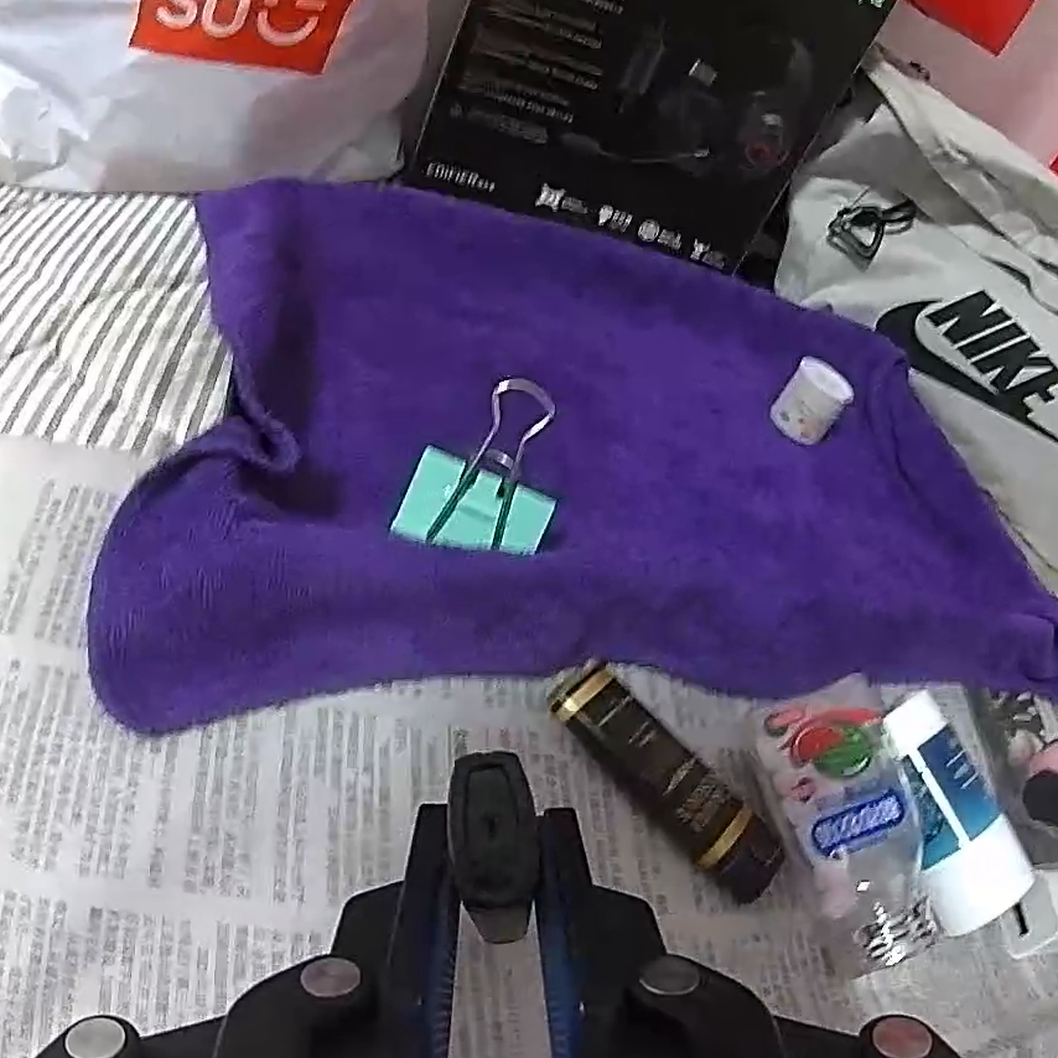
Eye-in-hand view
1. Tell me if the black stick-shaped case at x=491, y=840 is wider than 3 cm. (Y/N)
N
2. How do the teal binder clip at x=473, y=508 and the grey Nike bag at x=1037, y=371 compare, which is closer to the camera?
teal binder clip
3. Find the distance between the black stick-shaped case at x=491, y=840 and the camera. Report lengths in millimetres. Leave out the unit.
111
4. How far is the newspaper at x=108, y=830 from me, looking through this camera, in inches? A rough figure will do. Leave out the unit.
6
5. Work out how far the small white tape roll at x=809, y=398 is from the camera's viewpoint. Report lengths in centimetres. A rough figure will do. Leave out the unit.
31
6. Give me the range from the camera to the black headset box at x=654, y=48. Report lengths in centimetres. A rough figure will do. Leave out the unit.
30
